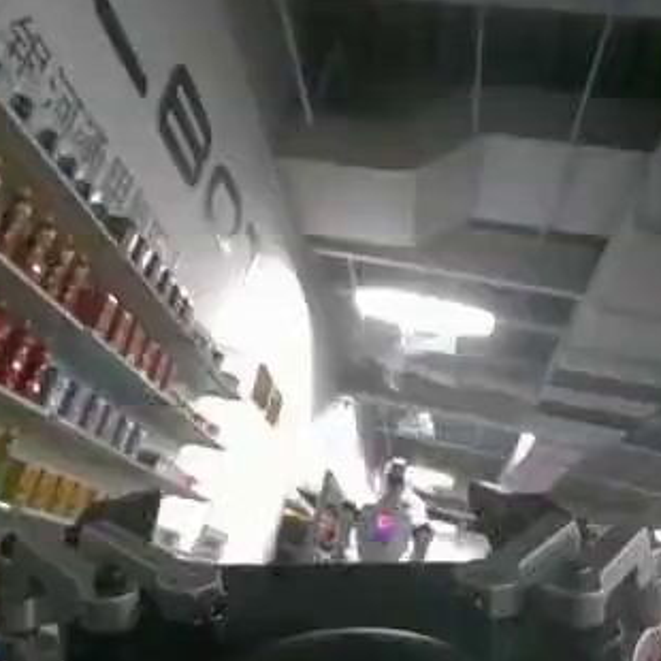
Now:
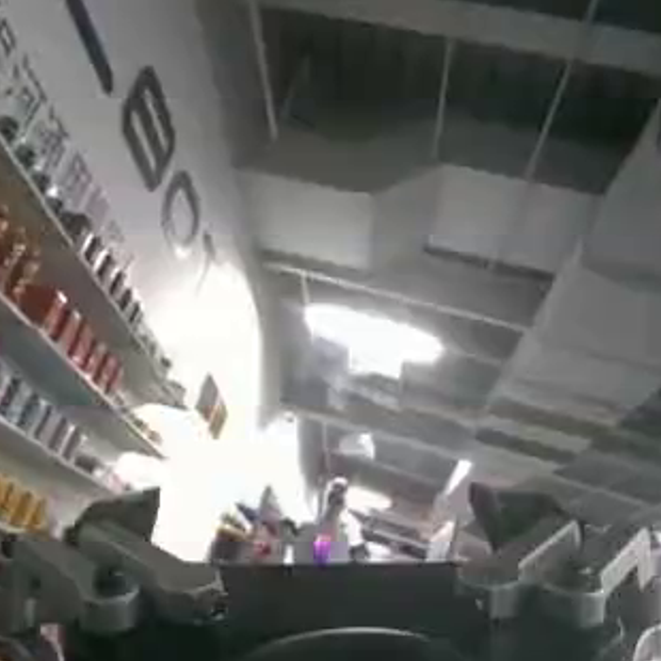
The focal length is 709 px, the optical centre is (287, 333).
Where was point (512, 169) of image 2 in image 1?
[556, 134]
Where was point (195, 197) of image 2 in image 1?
[235, 189]
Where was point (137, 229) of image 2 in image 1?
[181, 226]
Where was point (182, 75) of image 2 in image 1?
[213, 70]
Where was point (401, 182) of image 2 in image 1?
[442, 157]
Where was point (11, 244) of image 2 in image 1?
[60, 251]
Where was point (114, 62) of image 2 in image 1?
[146, 64]
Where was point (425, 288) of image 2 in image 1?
[474, 262]
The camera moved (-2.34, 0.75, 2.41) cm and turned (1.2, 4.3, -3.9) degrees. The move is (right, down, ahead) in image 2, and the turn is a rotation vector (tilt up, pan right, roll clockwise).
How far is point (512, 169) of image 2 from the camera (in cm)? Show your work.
In image 1: (556, 134)
Lens distortion: small
With the camera's turn undone = (556, 134) rotated by (-1.2, -4.3, 3.9) degrees = (507, 171)
Disparity in x = 507 - 512 = -5 px, too small to triangulate
Depth ≈ 452.1 cm
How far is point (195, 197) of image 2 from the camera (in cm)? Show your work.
In image 1: (235, 189)
Lens distortion: small
With the camera's turn undone = (235, 189) rotated by (-1.2, -4.3, 3.9) degrees = (191, 198)
Disparity in x = 191 - 195 = -4 px, too small to triangulate
Depth ≈ 437.9 cm
